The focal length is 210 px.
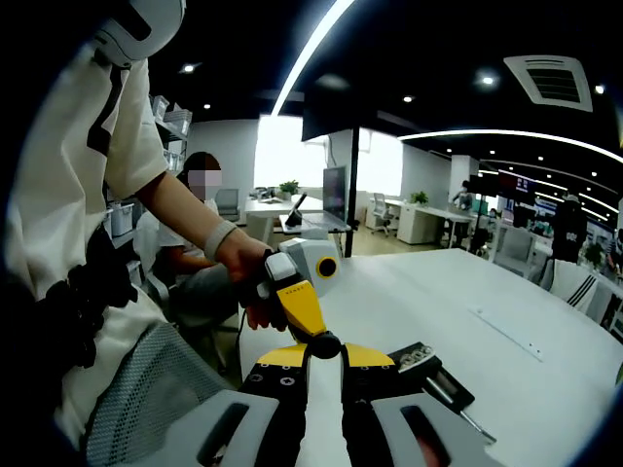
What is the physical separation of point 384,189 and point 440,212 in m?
1.888

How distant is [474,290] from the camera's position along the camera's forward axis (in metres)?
0.561

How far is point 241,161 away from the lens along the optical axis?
3.856 meters

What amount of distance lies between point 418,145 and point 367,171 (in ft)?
6.480

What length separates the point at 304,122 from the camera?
109.3 cm

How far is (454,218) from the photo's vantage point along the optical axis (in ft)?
10.586

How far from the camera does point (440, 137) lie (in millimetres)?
4437

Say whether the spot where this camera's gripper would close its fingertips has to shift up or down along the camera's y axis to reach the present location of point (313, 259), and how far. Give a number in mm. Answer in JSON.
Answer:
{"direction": "up", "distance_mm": 47}

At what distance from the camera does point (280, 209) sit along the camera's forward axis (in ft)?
7.080

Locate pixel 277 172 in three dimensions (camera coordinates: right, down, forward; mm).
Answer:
(-919, -1578, 4127)

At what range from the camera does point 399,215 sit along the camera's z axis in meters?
4.388

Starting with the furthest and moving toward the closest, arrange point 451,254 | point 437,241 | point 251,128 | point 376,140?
1. point 376,140
2. point 437,241
3. point 251,128
4. point 451,254

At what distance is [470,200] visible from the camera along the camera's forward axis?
11.787 feet

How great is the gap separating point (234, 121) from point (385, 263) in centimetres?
444.7

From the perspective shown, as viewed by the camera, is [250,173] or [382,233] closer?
[250,173]

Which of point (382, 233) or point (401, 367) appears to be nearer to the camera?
point (401, 367)

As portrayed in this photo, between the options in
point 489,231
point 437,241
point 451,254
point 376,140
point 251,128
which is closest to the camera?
point 451,254

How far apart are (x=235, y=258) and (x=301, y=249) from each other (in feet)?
0.323

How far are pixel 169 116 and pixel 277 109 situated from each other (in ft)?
7.853

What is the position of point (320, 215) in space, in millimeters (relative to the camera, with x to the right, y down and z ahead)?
(-2, -160, 1045)

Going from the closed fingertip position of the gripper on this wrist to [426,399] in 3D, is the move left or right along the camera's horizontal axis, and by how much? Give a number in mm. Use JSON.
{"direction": "right", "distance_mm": 32}

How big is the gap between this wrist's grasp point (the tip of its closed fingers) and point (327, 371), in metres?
0.216

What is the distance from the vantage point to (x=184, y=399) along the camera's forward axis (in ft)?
0.472

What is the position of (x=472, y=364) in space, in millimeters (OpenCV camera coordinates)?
(293, 228, 270)

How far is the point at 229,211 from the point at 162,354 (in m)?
3.581

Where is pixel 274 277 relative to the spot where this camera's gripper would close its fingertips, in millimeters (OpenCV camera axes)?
(-44, -36, 44)

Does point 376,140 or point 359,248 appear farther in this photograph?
point 376,140
